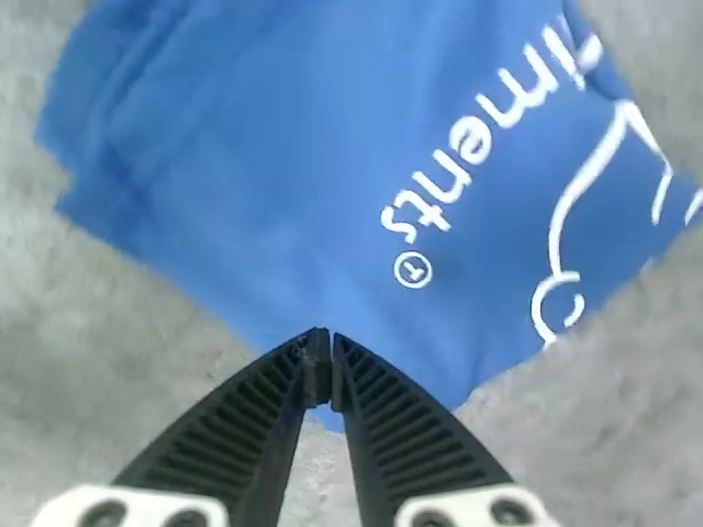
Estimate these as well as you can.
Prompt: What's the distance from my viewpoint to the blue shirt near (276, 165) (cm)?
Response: Approximately 16.7 cm.

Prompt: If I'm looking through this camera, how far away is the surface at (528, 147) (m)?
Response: Maybe 0.164 m.

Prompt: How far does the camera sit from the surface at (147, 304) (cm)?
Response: Roughly 18.9 cm from the viewpoint.

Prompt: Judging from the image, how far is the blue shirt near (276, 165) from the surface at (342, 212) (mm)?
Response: Best guess: 27 mm.

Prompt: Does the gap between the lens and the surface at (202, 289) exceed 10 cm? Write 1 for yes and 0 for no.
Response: 1

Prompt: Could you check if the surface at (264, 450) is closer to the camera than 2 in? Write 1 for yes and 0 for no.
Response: 0

